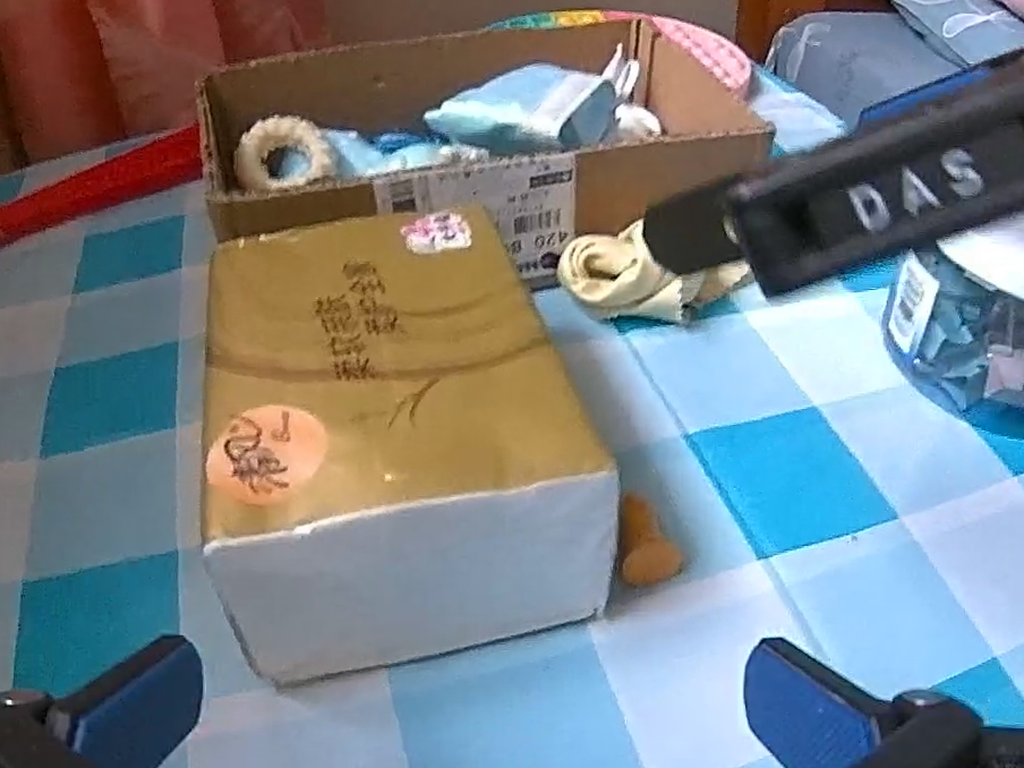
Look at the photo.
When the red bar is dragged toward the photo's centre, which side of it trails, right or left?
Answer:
left
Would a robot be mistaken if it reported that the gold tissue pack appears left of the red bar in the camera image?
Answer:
yes
